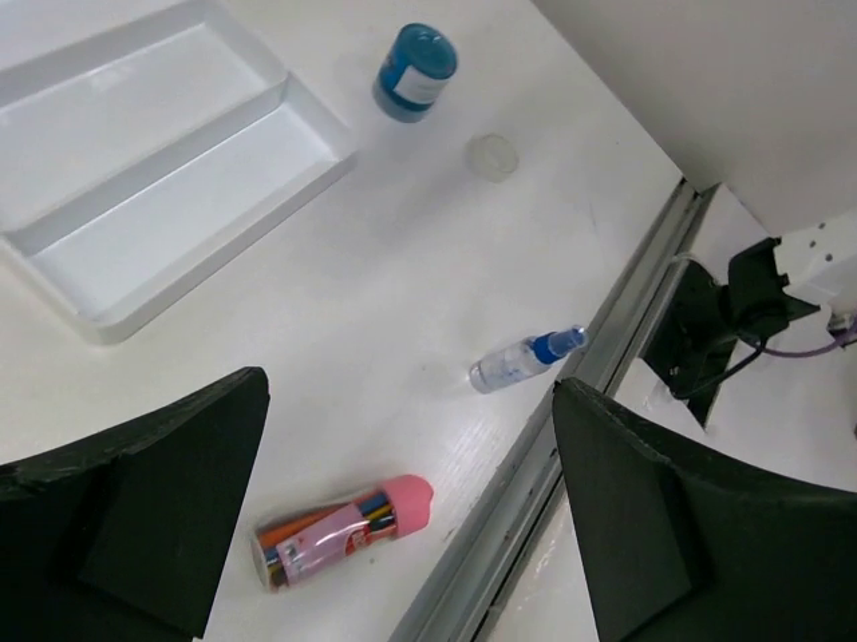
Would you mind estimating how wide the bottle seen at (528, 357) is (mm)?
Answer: Best guess: 29mm.
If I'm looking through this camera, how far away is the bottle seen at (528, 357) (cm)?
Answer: It's 41.5cm away.
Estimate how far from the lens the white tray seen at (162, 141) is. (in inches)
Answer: Estimated at 16.6in.
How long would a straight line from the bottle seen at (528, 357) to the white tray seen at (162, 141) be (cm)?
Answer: Close to 34.1cm.
